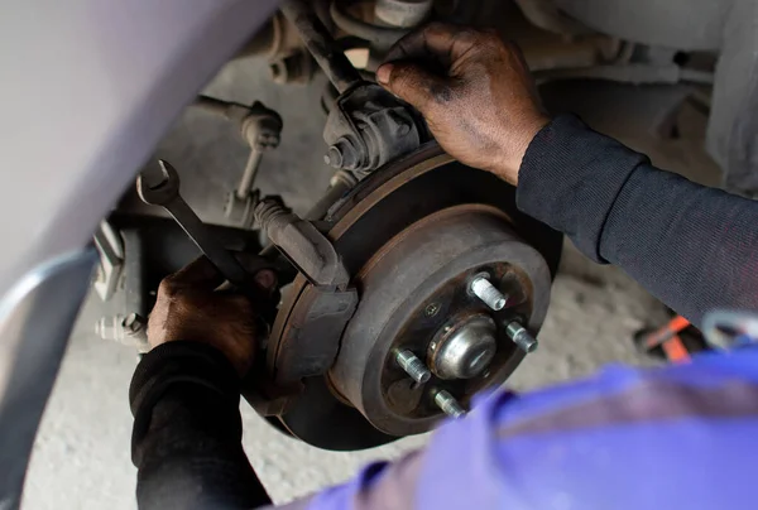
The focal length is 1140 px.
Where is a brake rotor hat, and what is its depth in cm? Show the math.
Pixel: (442, 331)
Opposite edges: (361, 412), (508, 222)
Size in the image = √((508 - 361)² + (412 - 222)²) = 240 px
Physical size ≈ 18.7 cm
Distance = focal length × physical size / size in the image = 1140 × 18.7 / 240 = 88.8 cm
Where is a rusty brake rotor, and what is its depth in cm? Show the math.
Pixel: (401, 289)
Opposite edges: (302, 438), (499, 181)
Size in the image = √((499 - 302)² + (438 - 181)²) = 324 px
Physical size ≈ 25.3 cm
Distance = focal length × physical size / size in the image = 1140 × 25.3 / 324 = 89.0 cm
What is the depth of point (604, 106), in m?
1.161
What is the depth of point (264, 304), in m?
0.895
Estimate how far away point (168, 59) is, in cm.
65.5
